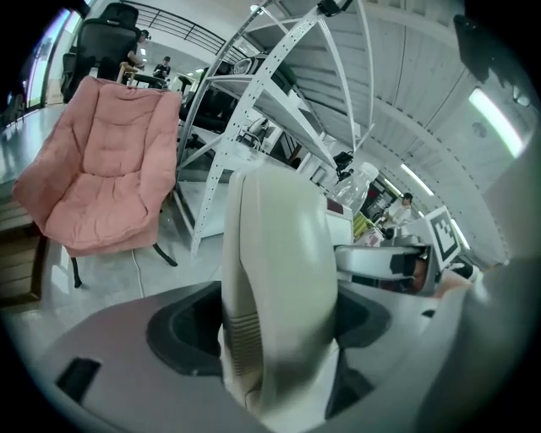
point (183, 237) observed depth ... 82.2 cm
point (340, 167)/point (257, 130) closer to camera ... point (340, 167)
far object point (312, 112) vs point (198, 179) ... point (312, 112)
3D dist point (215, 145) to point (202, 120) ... 71.1 cm
